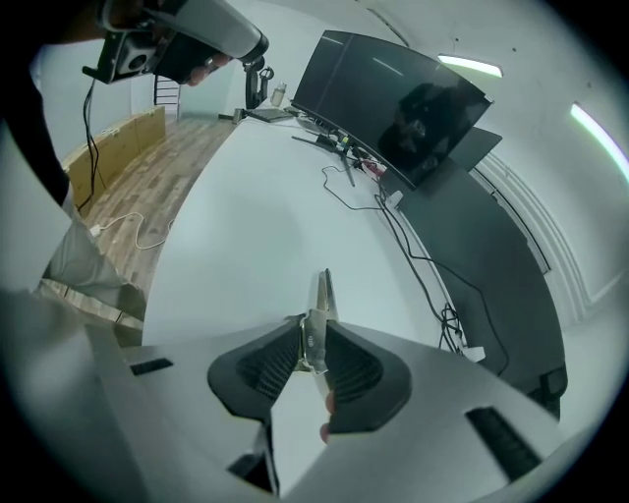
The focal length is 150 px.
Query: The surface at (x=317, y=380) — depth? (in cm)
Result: Maybe 12.7 cm.
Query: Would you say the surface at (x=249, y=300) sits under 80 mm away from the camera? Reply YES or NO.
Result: NO
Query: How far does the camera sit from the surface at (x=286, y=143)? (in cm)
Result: It's 44.5 cm away.
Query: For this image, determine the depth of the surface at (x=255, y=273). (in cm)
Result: I'd estimate 17.1 cm.
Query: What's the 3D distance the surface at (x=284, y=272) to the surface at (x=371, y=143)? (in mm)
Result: ~481 mm
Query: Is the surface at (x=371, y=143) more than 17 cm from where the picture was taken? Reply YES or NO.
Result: YES
